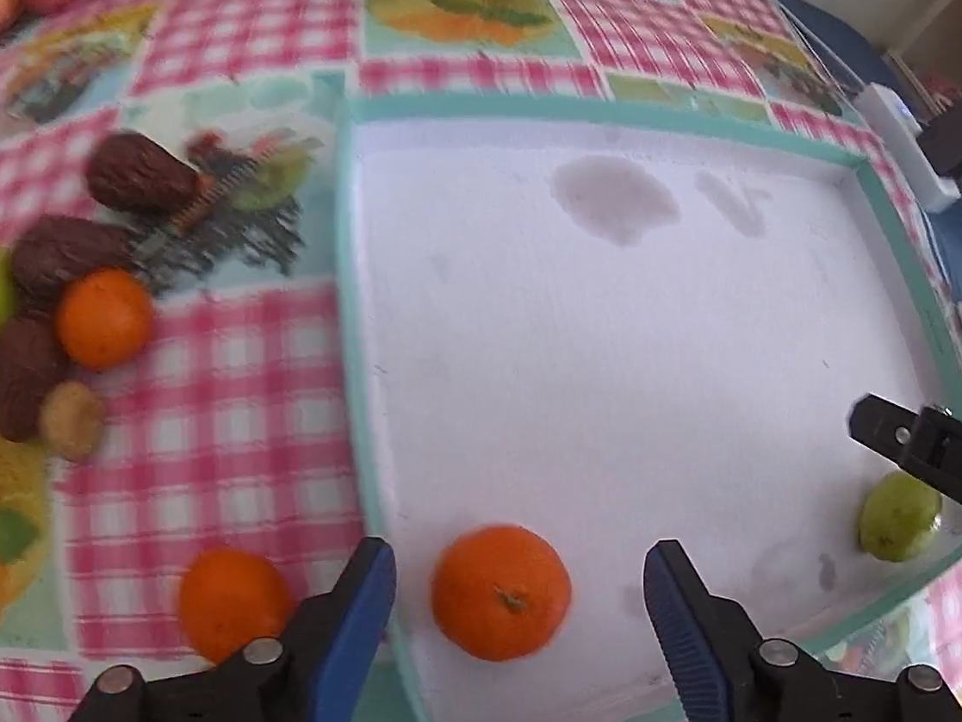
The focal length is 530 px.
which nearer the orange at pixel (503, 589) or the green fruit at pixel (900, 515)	the orange
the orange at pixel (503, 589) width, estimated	3.7 cm
